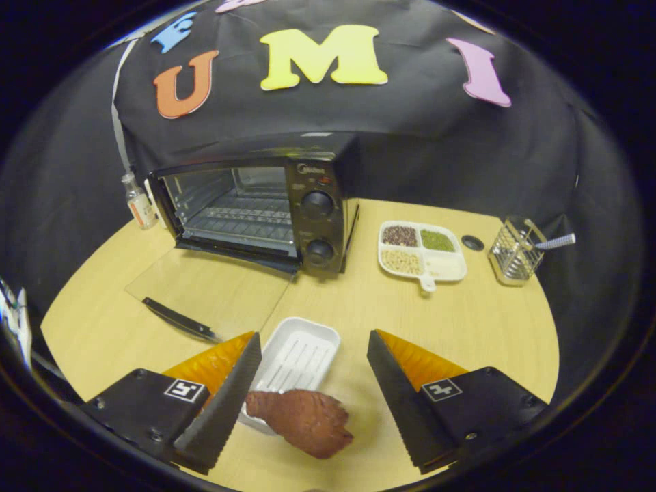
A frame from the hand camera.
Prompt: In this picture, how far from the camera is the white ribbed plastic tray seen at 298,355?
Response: 8.4 in.

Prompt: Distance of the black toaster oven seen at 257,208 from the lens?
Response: 17.4 in.

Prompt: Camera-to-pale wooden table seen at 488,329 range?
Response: 8.9 in.

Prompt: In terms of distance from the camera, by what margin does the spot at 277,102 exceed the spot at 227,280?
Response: 5.9 in.

